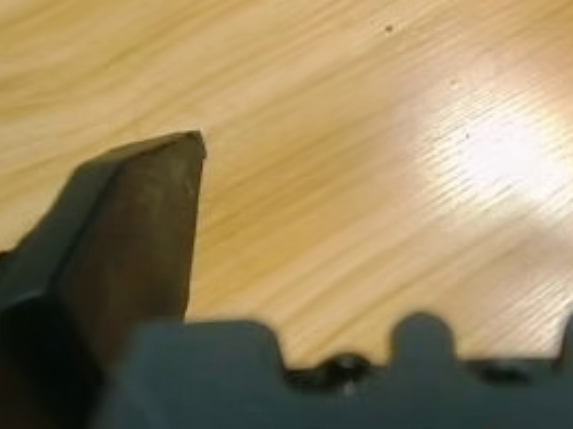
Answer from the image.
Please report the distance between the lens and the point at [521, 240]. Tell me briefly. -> 33.2 centimetres or so.
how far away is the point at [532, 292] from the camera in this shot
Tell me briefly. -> Maybe 33.2 centimetres.
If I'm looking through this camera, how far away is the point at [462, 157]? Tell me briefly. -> 32.9 centimetres.
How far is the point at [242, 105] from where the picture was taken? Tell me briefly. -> The depth is 32.0 centimetres.
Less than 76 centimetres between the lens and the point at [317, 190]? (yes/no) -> Yes.
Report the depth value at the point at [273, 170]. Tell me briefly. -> Roughly 32.1 centimetres.
